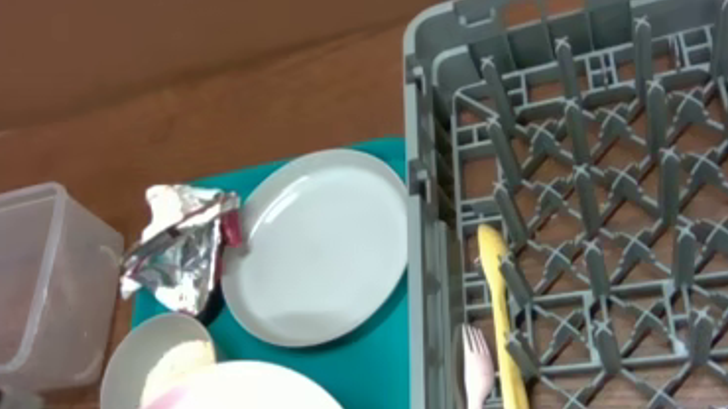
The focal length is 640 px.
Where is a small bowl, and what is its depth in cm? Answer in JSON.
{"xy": [172, 329], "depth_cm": 56.6}
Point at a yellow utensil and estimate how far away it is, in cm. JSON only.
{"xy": [490, 238], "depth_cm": 46.6}
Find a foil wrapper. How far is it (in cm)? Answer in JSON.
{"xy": [172, 266], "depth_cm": 58.7}
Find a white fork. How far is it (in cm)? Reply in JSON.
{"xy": [477, 358], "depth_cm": 44.3}
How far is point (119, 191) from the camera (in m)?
0.715
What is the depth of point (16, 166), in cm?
81.6
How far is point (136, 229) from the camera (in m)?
0.679
